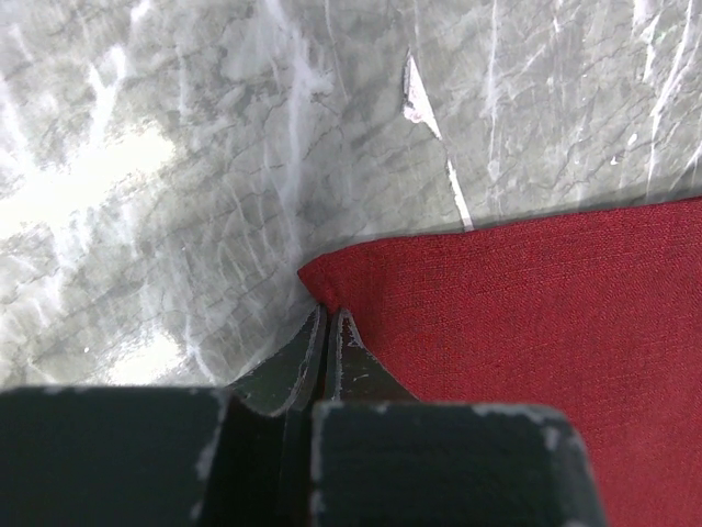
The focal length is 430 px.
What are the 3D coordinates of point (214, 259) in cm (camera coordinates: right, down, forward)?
(-4.4, -0.2, 13.9)

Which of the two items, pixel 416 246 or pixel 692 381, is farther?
pixel 692 381

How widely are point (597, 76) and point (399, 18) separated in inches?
3.22

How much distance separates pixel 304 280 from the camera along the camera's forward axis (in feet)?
0.48

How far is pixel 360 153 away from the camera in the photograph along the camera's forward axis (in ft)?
0.47

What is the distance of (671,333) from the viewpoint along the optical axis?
0.661 feet

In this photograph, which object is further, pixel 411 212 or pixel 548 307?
pixel 548 307

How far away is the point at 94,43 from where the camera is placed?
0.370 feet

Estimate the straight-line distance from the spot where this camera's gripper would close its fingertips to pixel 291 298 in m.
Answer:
0.02

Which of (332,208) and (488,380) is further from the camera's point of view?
(488,380)

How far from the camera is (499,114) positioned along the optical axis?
152 mm

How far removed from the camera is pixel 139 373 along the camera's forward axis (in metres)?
0.14

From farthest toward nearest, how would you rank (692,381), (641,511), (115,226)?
1. (641,511)
2. (692,381)
3. (115,226)

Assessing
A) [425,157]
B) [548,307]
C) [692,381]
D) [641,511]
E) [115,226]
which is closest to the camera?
[115,226]

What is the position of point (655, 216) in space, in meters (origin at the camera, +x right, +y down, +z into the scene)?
(0.129, -0.021, 0.179)

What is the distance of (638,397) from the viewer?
209 mm

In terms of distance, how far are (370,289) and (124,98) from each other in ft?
0.32

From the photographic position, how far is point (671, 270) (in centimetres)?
19.0

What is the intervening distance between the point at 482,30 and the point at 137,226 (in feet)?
0.42

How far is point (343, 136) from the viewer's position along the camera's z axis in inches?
5.47

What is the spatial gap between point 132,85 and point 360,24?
69mm

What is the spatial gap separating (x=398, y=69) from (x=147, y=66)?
75 millimetres

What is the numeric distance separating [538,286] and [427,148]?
0.244 feet

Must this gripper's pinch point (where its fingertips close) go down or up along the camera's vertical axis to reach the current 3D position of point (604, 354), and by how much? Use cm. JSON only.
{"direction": "down", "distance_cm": 2.3}

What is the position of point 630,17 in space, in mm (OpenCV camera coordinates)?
(103, -91, 156)

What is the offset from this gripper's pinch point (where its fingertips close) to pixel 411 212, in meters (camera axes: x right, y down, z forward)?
(0.028, -0.037, 0.004)

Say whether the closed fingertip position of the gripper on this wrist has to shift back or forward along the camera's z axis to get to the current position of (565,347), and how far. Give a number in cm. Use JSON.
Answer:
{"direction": "forward", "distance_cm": 3.9}
